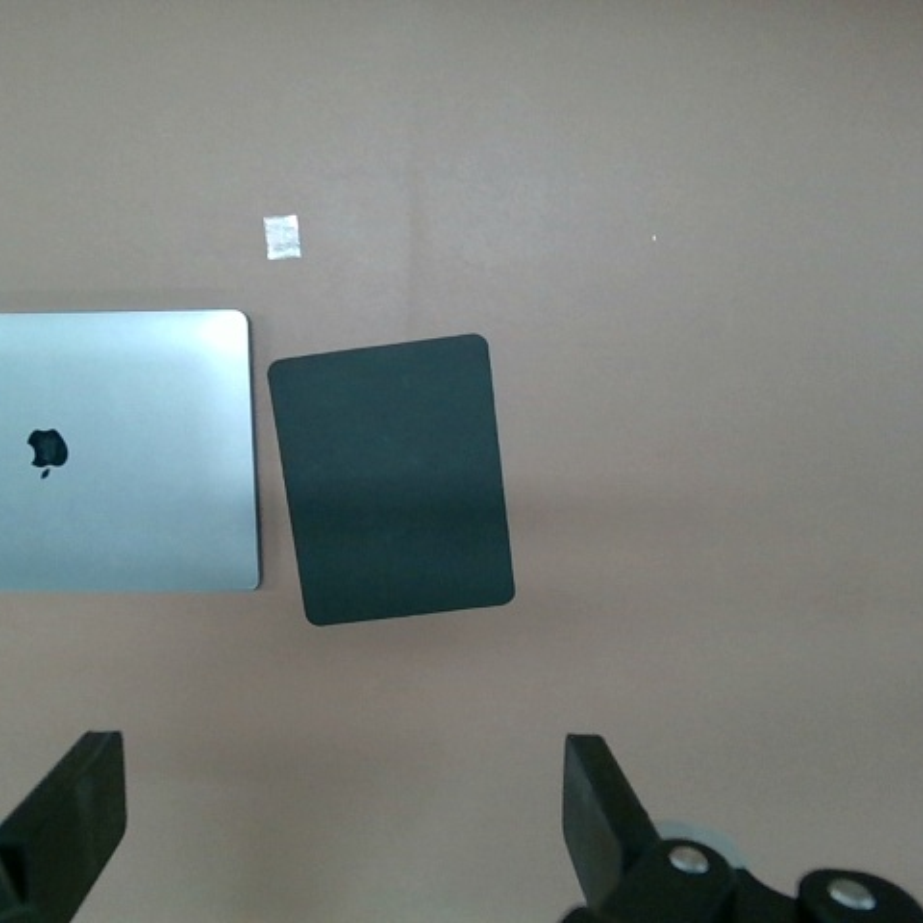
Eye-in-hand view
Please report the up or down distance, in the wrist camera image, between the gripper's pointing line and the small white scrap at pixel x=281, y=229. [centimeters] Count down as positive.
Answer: -20.1
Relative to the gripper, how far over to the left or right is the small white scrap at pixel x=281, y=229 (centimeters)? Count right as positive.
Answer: -7.0
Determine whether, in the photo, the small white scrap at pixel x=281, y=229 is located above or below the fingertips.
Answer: above
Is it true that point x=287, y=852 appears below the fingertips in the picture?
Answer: yes
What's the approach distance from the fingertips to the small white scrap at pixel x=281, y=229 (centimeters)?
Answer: 38.9
